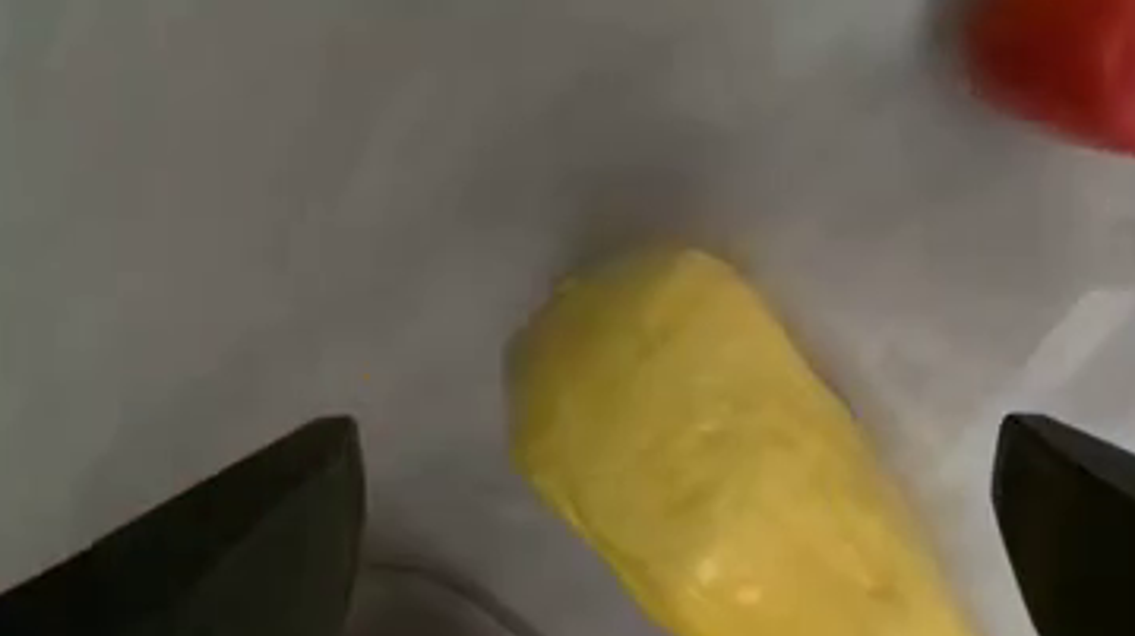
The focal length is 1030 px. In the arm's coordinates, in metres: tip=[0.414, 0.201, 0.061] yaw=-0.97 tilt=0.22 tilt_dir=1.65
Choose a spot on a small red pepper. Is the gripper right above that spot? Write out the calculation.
Small red pepper: pixel (1117, 17)
Spot straight below the gripper: (692, 417)
Gap right in the image ≈ 0.044 m
Gap up in the image ≈ 0.047 m
Image right, in the arm's axes = (cos(yaw), sin(yaw)) = (cos(-0.97), sin(-0.97)) = (0.565, -0.825)
Image up, in the arm's axes = (-sin(yaw), cos(yaw)) = (0.825, 0.565)
Move = gap right × image right + gap up × image up = 0.044 × (0.565, -0.825) + 0.047 × (0.825, 0.565) = (0.064, -0.010) m
Goal = tip + move = (0.414, 0.201) + (0.064, -0.010) = (0.478, 0.191) m
Distance to move = √(0.064² + (-0.010)²) = 0.065 m
Lined up (within 0.02 m)? 0.065 ≥ 0.02, so no
